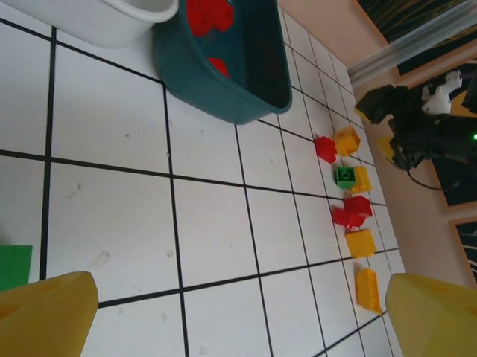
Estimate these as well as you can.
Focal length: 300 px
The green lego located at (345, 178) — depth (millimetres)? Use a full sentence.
Measured from the camera, the green lego located at (345, 178) is 518 mm away.
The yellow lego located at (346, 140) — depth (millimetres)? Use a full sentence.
Measured from the camera, the yellow lego located at (346, 140) is 537 mm away.
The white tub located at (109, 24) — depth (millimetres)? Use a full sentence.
Measured from the camera, the white tub located at (109, 24) is 225 mm away.
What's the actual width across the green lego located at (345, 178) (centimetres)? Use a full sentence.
In reality, the green lego located at (345, 178) is 3.6 cm wide.
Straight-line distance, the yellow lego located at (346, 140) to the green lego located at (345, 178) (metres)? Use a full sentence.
The yellow lego located at (346, 140) and the green lego located at (345, 178) sit about 0.071 m from each other.
